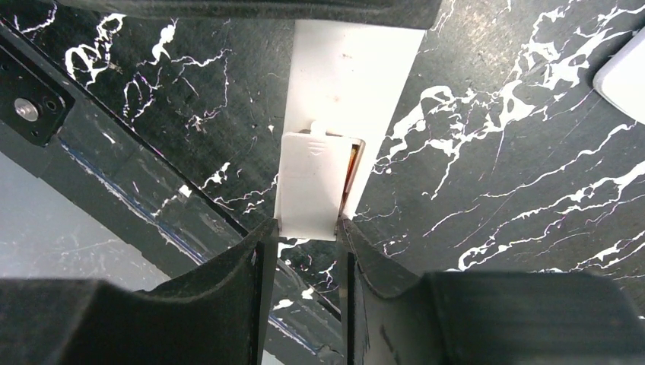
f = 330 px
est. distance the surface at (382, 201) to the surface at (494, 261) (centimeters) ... 11.7
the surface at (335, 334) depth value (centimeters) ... 38.3
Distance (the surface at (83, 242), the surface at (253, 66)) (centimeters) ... 29.9
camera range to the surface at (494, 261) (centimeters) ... 29.1
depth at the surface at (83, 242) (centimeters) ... 36.9
